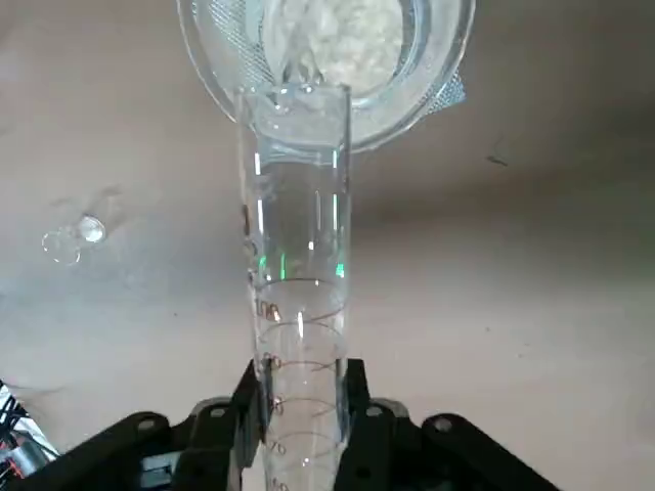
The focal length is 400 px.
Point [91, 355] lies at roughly 52 cm from the camera.
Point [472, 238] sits 41 cm from the camera.
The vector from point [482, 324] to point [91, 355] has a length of 50 cm.
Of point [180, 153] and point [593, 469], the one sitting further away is point [593, 469].
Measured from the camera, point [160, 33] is 35 cm away.
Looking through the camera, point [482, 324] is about 46 cm away.
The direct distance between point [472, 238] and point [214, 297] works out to 30 cm.
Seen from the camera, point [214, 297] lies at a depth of 47 cm.
